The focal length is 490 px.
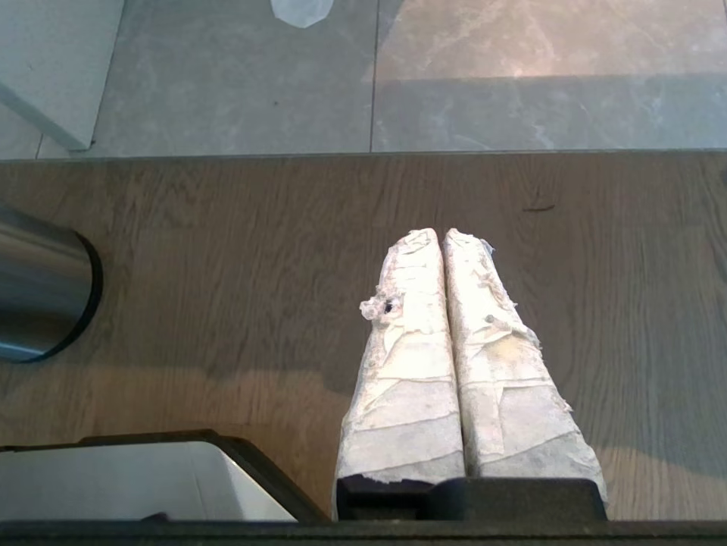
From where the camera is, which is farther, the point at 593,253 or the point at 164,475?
the point at 593,253

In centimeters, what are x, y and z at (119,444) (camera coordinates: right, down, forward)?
(-23.9, 16.8, 49.8)

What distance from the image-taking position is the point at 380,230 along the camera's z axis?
797mm

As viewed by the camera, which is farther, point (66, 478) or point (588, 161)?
point (588, 161)

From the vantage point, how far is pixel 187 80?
93.5 cm

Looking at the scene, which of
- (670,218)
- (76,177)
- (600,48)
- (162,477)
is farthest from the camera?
(76,177)

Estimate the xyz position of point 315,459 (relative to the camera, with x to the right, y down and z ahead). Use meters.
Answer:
(-0.068, 0.270, 0.716)

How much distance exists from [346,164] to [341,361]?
0.330m

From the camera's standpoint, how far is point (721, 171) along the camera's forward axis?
73.6cm

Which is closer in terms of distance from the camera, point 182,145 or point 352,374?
point 352,374

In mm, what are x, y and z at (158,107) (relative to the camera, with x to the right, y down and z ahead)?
(-374, -304, 927)

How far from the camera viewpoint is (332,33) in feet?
3.028

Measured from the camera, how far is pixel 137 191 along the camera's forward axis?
2.897 feet

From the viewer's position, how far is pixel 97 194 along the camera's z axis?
89.3 cm

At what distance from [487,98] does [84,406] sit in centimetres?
82.5

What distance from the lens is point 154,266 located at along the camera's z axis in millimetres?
838

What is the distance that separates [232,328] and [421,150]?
425 millimetres

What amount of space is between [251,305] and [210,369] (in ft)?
0.377

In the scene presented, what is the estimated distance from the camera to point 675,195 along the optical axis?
0.736 m

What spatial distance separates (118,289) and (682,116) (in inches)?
38.45

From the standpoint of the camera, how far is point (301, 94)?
0.893 metres

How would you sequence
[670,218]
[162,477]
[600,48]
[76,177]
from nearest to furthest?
[162,477], [670,218], [600,48], [76,177]

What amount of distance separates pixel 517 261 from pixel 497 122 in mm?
249
